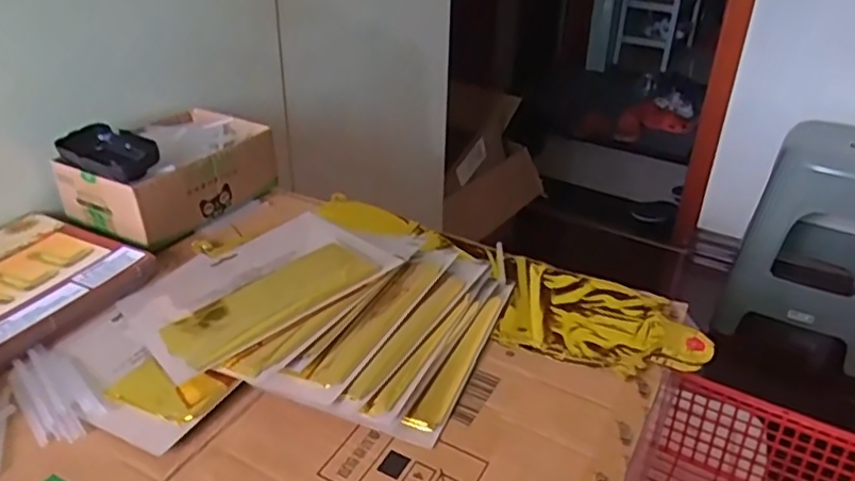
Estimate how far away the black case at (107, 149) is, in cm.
63.5
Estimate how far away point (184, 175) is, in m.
0.674
